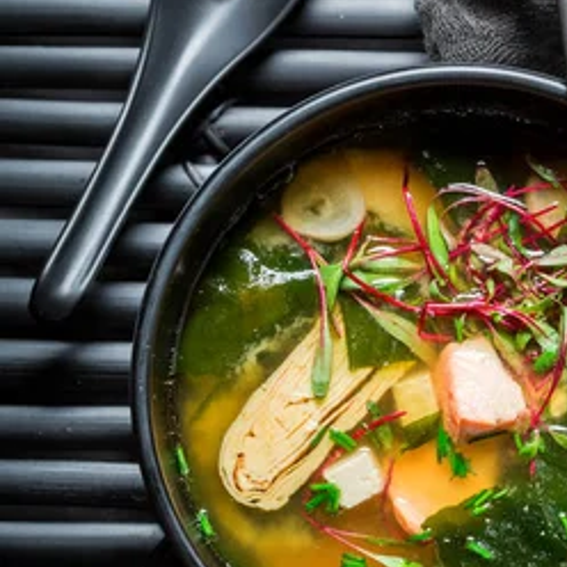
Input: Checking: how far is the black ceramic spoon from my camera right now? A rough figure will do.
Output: 602 mm
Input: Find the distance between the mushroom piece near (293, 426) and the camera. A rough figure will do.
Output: 562 mm
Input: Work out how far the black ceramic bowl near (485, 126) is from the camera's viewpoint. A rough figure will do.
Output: 573 mm
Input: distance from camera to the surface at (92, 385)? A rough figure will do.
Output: 611 mm
